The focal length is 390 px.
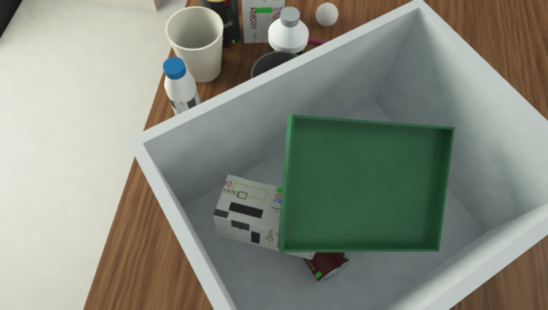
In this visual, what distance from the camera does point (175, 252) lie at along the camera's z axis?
22.53 inches

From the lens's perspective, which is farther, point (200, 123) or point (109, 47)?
point (109, 47)

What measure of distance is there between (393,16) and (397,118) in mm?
209

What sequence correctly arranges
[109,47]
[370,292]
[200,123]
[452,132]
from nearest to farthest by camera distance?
[200,123], [452,132], [370,292], [109,47]

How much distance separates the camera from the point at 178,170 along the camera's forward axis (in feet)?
1.622

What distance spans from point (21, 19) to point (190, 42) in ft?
4.458

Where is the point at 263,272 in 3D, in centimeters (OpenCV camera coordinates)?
(-1.5, 17.0, 56.0)

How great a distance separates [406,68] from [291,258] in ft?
1.070

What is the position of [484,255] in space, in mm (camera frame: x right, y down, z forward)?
(215, 102, 397)

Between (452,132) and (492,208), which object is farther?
(492,208)

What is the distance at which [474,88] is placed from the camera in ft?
1.568

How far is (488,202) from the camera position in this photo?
55.4 cm

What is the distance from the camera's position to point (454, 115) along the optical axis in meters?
0.530

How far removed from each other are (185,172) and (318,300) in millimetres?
257

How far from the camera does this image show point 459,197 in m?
0.608

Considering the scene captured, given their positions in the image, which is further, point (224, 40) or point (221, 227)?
point (224, 40)

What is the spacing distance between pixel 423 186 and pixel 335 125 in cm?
14.0

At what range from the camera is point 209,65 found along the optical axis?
0.656 meters

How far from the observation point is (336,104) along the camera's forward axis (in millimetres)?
606

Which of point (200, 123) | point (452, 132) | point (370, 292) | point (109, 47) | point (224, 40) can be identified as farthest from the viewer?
point (109, 47)

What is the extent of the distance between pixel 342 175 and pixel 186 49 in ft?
1.056

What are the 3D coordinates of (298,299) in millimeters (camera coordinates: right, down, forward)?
(34, 203, 546)

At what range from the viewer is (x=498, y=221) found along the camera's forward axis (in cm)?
55.5
